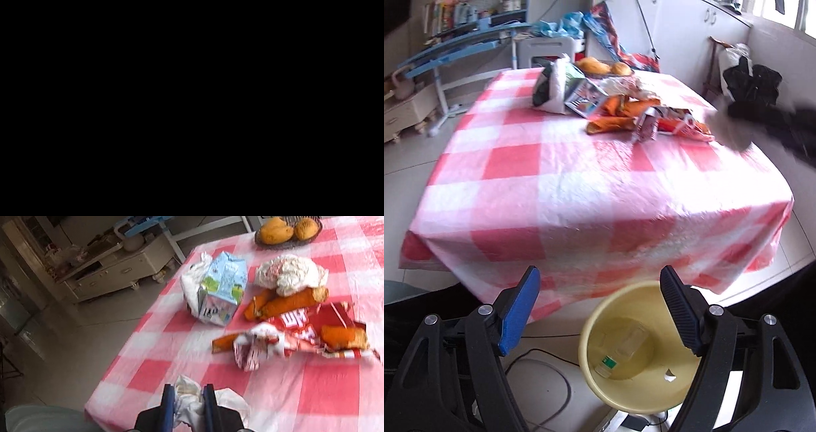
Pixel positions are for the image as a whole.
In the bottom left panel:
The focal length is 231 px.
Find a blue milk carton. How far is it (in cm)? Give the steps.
Location: (222, 287)
Edge pixels: (201, 283), (243, 295)
Size in pixels = √((243 - 201)² + (295 - 283)²) = 44 px
True size ≈ 5.8 cm
Distance from the camera = focal length · true size / size in pixels = 231 · 5.8 / 44 = 30.4 cm
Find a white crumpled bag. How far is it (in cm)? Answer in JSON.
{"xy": [290, 274], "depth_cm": 24.2}
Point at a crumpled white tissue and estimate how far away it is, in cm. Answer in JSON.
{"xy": [189, 409], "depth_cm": 11.2}
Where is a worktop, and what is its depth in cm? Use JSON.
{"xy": [357, 384], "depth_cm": 15.6}
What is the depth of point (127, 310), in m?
1.704
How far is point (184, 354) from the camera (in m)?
0.303
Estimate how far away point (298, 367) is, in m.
0.204
